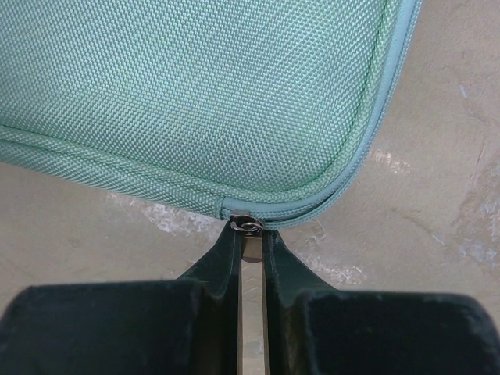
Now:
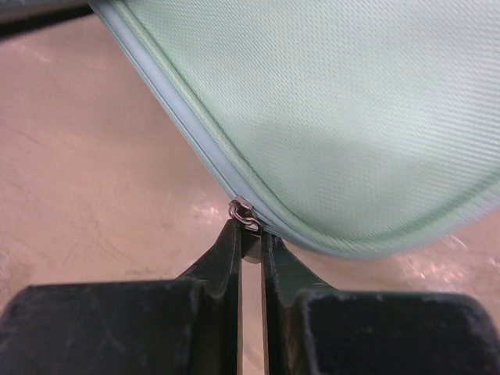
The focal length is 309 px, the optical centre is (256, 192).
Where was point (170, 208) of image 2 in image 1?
[80, 224]
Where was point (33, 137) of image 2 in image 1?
out of view
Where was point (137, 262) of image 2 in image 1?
[35, 277]
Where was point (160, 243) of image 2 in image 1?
[65, 259]
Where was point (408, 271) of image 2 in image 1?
hidden
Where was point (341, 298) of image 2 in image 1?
on the gripper
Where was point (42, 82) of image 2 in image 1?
out of view
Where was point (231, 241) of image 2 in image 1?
on the gripper
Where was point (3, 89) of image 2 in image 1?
out of view
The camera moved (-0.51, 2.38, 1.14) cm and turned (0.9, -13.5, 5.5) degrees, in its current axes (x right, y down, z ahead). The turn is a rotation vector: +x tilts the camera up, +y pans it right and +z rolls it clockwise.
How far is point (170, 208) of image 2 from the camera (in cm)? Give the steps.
In image 1: (80, 224)
Lens distortion: small
With the camera's turn undone = (80, 224) rotated by (-0.9, 13.5, -5.5) degrees = (170, 238)
Parallax in y = 238 - 208 = 30 px
Pixels from centre = 238 - 192 = 46 px
Depth = (focal length * move down - pixels from centre * move ahead) / parallax = (309 * 2.38 - 46 * 1.14) / 30 = (735.42 - 52.44) / 30 = 682.98 / 30 = 22.8 cm
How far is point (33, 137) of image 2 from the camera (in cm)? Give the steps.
In image 1: out of view, so can't triangulate
Depth by eye ≈ 24.9 cm
